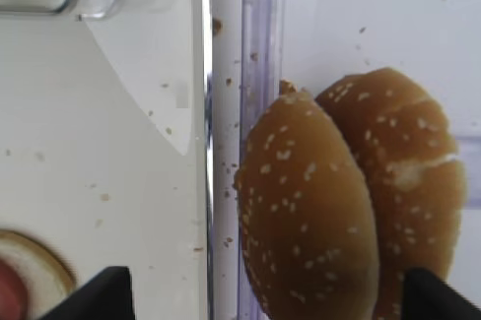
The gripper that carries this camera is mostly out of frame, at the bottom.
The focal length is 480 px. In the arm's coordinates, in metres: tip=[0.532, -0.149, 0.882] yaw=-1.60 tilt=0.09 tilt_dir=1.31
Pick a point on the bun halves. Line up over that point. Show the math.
Bun halves: pixel (354, 207)
Spot straight below the gripper: (274, 258)
Offset right in the picture: about 0.021 m
Offset up in the picture: about 0.019 m
Picture right, in the arm's axes = (cos(yaw), sin(yaw)) = (cos(-1.60), sin(-1.60)) = (-0.029, -1.000)
Picture up, in the arm's axes = (-sin(yaw), cos(yaw)) = (1.000, -0.029)
Move = offset right * picture right + offset up * picture up = 0.021 * (-0.029, -1.000) + 0.019 * (1.000, -0.029) = (0.018, -0.022) m
Target = tip + move = (0.532, -0.149) + (0.018, -0.022) = (0.550, -0.171) m
Length of the move = sqrt(0.018^2 + (-0.022)^2) = 0.028 m
Lined up before moving (within 0.02 m)? 0.028 >= 0.02, so no
